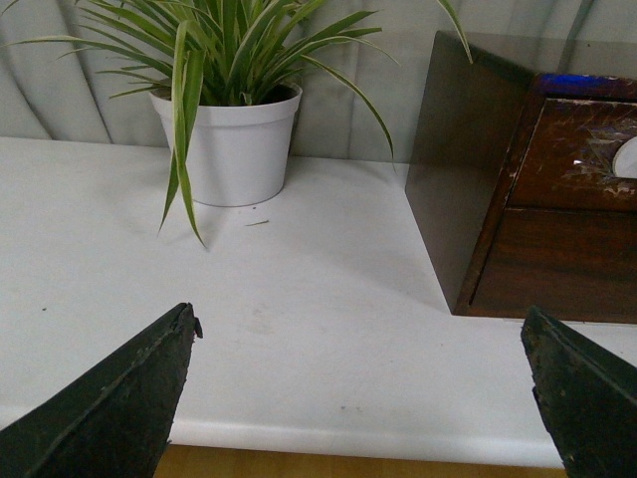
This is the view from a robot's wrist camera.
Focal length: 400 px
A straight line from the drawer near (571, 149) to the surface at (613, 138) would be 2.7 cm long.
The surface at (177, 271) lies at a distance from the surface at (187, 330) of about 32.0 cm.
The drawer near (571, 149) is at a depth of 27.3 cm.
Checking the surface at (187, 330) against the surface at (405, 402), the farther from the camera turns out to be the surface at (405, 402).
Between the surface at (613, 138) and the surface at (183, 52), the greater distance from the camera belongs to the surface at (183, 52).
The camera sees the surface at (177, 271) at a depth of 39.6 cm.
